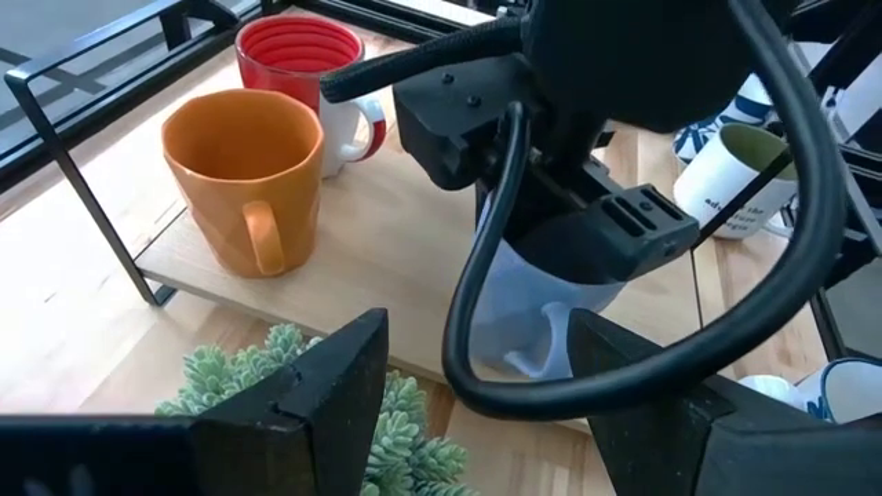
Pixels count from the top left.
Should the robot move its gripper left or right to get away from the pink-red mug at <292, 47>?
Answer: right
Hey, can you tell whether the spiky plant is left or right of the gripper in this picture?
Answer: left
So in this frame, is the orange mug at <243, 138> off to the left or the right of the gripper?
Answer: left
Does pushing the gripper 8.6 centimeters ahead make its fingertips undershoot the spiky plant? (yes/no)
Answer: no
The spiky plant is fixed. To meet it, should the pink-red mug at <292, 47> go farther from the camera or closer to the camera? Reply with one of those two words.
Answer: closer
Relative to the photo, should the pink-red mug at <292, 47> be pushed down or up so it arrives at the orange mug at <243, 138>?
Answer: down
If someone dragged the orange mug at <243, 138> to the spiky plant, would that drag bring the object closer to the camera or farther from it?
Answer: closer
